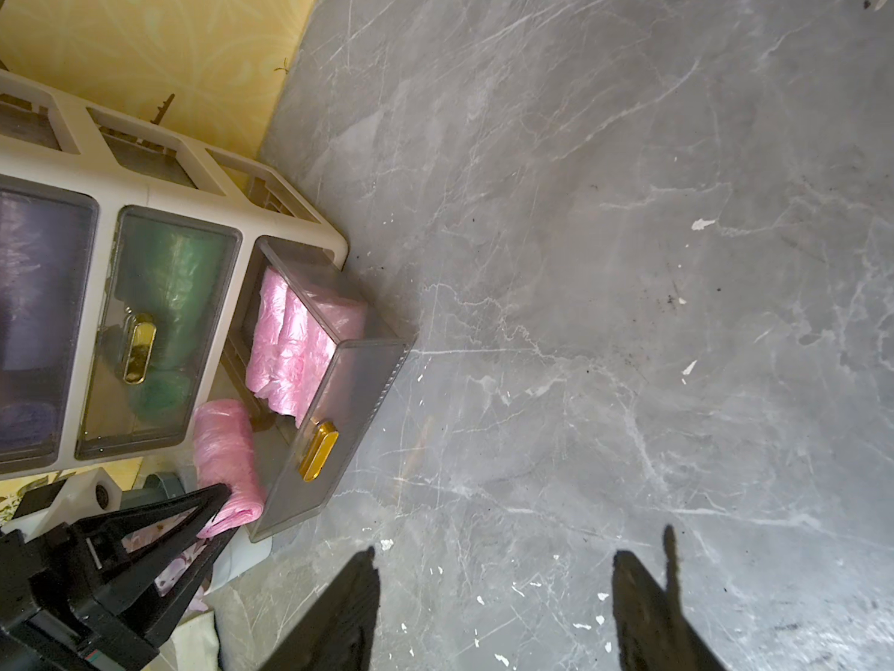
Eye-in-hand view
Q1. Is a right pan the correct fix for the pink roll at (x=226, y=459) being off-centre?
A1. no

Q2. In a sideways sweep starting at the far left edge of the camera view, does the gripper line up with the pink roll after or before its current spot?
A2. before

